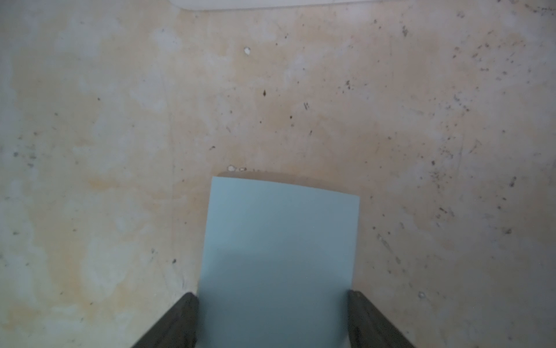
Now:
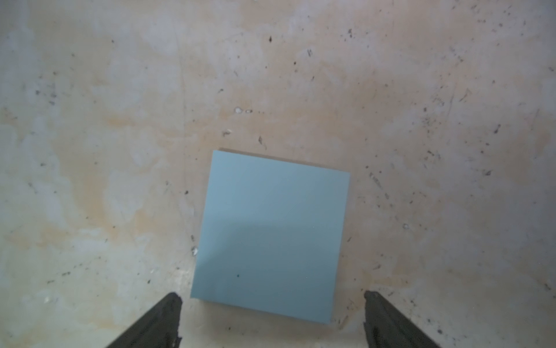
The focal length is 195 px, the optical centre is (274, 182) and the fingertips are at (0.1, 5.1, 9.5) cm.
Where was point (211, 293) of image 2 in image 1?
out of view
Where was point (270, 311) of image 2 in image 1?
out of view
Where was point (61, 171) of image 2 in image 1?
[35, 240]
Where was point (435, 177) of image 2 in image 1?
[450, 237]
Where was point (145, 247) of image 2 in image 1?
[126, 327]
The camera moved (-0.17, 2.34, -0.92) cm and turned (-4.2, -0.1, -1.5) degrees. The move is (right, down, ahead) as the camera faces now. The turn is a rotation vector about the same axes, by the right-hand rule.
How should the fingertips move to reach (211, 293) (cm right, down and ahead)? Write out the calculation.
Same point in image 1: out of view, so can't triangulate
Estimated depth ≈ 10.0 cm
Right of the camera ≈ -3.2 cm
Down from the camera ≈ 5.3 cm
Offset = (right, down, depth) - fingertips = (-3.2, 5.3, 10.0) - (0.1, 5.1, 9.5) = (-3.3, 0.2, 0.5) cm
Between the fingers? maybe
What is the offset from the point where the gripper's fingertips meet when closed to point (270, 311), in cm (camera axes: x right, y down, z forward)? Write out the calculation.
Same point in image 1: out of view, so can't triangulate
Estimated depth ≈ 9.9 cm
Right of the camera ≈ -0.2 cm
Down from the camera ≈ 6.1 cm
Offset = (right, down, depth) - fingertips = (-0.2, 6.1, 9.9) - (0.1, 5.1, 9.5) = (-0.3, 1.0, 0.4) cm
Between the fingers? maybe
